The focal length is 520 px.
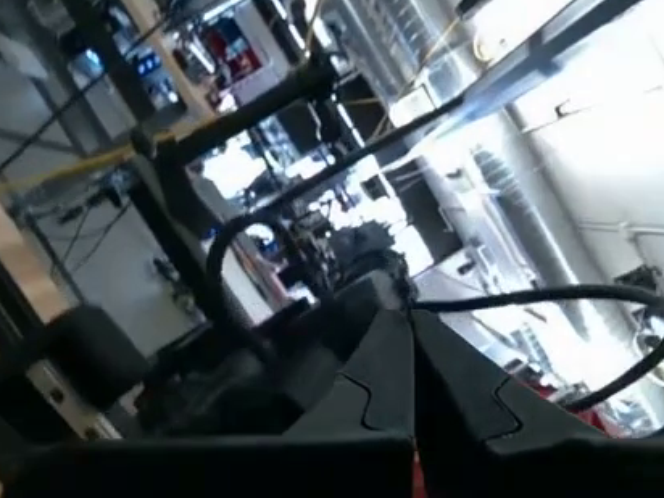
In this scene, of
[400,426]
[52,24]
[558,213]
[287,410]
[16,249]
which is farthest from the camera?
[558,213]

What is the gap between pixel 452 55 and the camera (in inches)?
162.00

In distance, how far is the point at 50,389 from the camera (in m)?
0.207

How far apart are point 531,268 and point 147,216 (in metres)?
3.859

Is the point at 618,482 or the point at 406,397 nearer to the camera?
the point at 618,482

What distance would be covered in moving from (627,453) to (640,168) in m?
3.535

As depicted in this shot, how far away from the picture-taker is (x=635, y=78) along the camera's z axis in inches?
104.78

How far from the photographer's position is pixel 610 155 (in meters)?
3.200

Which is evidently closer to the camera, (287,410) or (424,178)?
(287,410)

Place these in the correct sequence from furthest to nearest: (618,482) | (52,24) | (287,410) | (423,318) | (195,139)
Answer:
(52,24)
(195,139)
(287,410)
(423,318)
(618,482)

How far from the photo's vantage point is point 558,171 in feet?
12.666

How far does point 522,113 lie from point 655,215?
126.7 centimetres

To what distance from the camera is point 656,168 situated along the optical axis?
113.43 inches

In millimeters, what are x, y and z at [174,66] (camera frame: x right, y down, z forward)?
(-632, -738, 2141)

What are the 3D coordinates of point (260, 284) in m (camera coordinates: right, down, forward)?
(-0.160, 0.080, 1.202)

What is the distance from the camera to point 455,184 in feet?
15.213

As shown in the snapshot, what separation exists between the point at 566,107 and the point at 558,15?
163.0 centimetres

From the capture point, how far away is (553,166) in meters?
3.896

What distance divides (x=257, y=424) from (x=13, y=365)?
0.096 meters

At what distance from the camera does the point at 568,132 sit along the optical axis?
3495 mm

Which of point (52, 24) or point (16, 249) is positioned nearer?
point (16, 249)

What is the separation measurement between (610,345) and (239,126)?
11.781ft

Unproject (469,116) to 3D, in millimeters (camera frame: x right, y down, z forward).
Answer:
(919, -878, 3404)
